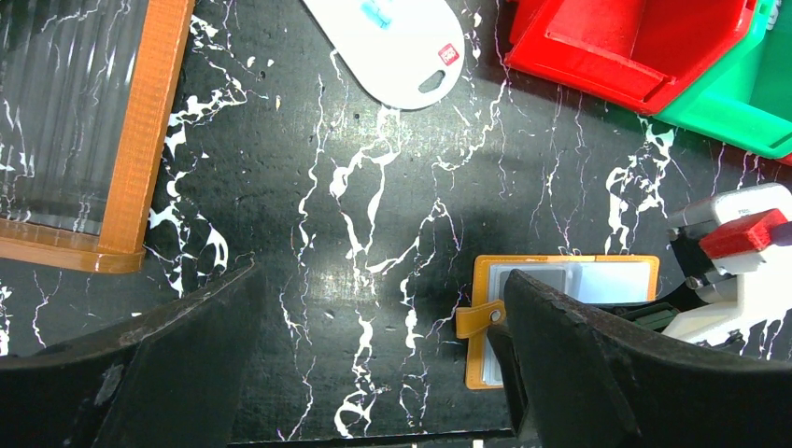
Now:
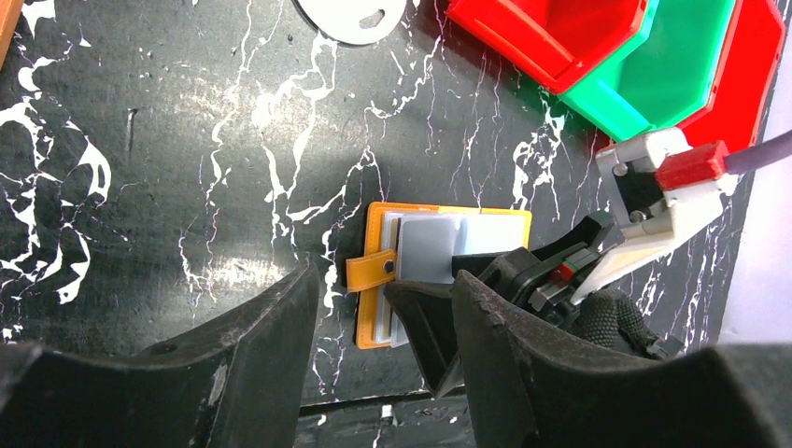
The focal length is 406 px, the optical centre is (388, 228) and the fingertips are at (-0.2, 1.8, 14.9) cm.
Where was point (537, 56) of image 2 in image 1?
[617, 82]
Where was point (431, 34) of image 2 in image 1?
[495, 80]
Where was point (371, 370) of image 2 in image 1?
[457, 405]
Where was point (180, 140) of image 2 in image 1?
[274, 216]
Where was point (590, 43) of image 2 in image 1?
[686, 55]
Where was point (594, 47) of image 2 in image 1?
[690, 59]
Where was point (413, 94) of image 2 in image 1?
[480, 142]
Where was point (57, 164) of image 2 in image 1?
[193, 246]
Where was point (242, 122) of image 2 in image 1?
[322, 195]
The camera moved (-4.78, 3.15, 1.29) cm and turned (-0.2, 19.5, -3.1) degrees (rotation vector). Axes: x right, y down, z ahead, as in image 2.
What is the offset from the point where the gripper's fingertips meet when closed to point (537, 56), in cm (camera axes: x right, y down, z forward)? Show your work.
Same point in image 1: (617, 82)
Lens distortion: small
Without the rotation = (617, 82) rotated by (0.2, -19.5, 3.1) degrees = (466, 105)
Shift in x = 466 − 537 = -71 px
Pixels from centre = 466 − 388 = 78 px
Depth = (focal length × move right − pixels from centre × move ahead) ÷ shift = (406 × (-4.78) − 78 × 1.29) ÷ (-71) = (-1940.68 − 100.62) ÷ (-71) = -2041.3 ÷ (-71) = 28.8 cm
Right of the camera ≈ 10.6 cm
Down from the camera ≈ -12.3 cm
Offset = (right, down, depth) − fingertips = (10.6, -12.3, 28.8) − (-0.2, 1.8, 14.9) = (10.8, -14.1, 13.9) cm
Between the fingers? no
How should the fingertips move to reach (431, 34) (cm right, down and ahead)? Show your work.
Same point in image 1: (495, 80)
Lens distortion: small
Without the rotation = (495, 80) rotated by (0.2, -19.5, 3.1) degrees = (362, 85)
Shift in x = 362 − 431 = -69 px
Pixels from centre = 362 − 388 = -26 px
Depth = (focal length × move right − pixels from centre × move ahead) ÷ shift = (406 × (-4.78) − (-26) × 1.29) ÷ (-69) = (-1940.68 − (-33.54)) ÷ (-69) = -1907.14 ÷ (-69) = 27.6 cm
Right of the camera ≈ 2.9 cm
Down from the camera ≈ -13.4 cm
Offset = (right, down, depth) − fingertips = (2.9, -13.4, 27.6) − (-0.2, 1.8, 14.9) = (3.1, -15.2, 12.7) cm
Between the fingers? no
